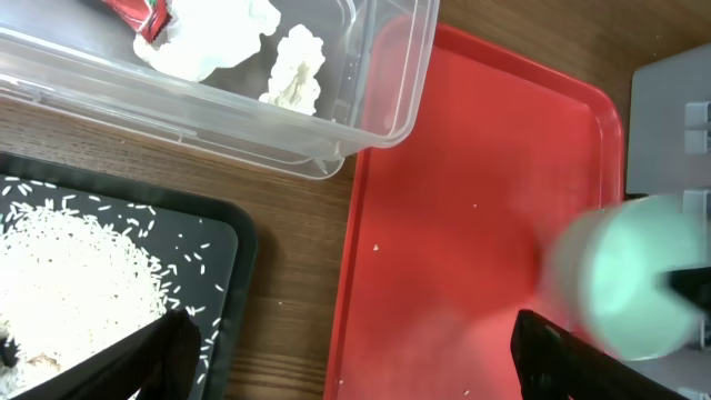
Say how the jaws should travel, in their own frame, to arrive at the white tissue scrap at pixel (294,90).
4.3 cm left, 3.0 cm up and 19.3 cm forward in the gripper frame.
